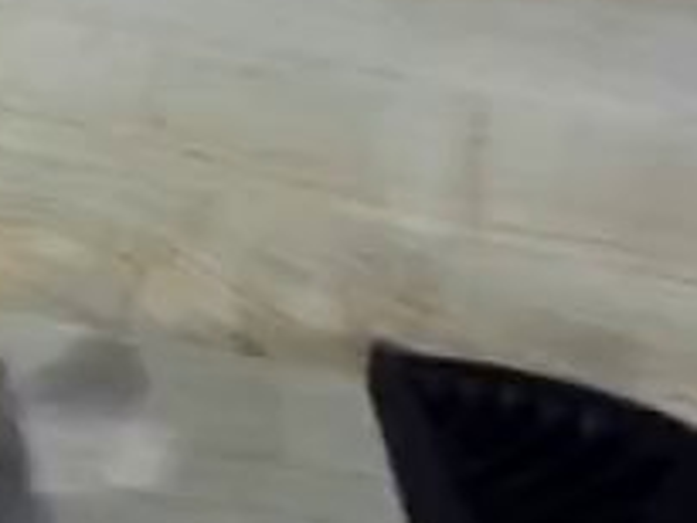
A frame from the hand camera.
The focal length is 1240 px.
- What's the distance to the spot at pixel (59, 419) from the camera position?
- 35.3 centimeters
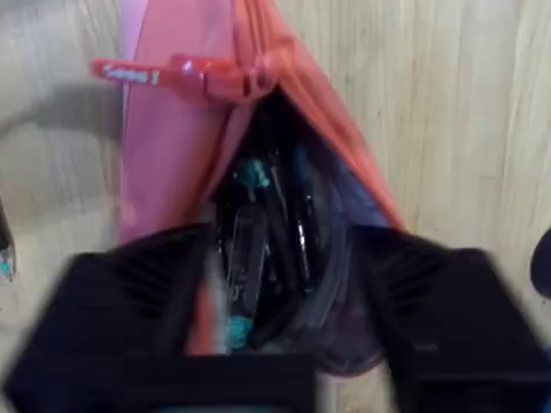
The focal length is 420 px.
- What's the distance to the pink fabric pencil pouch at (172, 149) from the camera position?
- 19.8 centimeters
